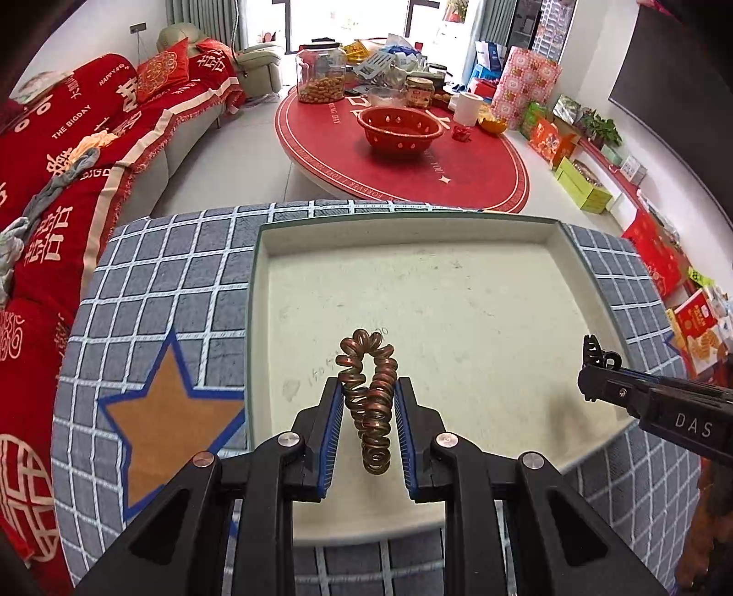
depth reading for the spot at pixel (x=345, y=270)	21.9 cm
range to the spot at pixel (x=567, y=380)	18.5 cm
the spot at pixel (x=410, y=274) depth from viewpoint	22.1 cm
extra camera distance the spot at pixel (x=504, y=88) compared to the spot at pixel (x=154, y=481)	136.2 cm
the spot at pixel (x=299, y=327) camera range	19.3 cm
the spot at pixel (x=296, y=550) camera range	12.2 cm
